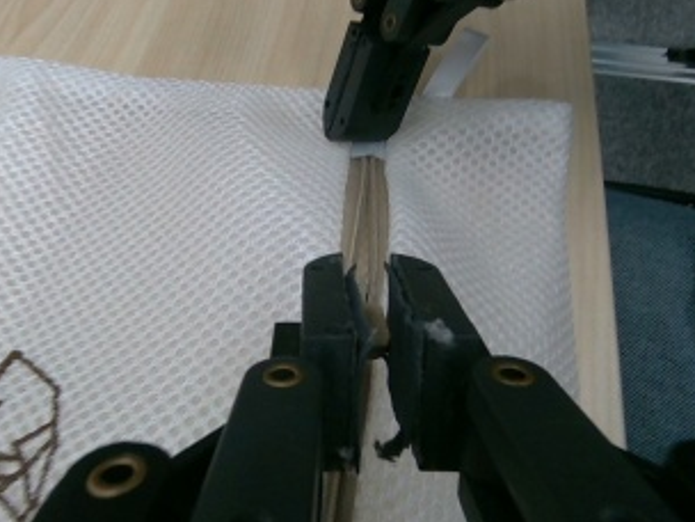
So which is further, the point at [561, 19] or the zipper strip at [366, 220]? The point at [561, 19].
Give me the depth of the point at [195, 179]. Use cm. 17.8 centimetres.
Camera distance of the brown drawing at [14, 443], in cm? 13.8 centimetres.
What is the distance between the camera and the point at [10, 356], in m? 0.148 metres.
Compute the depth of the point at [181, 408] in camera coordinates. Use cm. 14.4 centimetres.
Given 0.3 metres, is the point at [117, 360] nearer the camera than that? Yes.
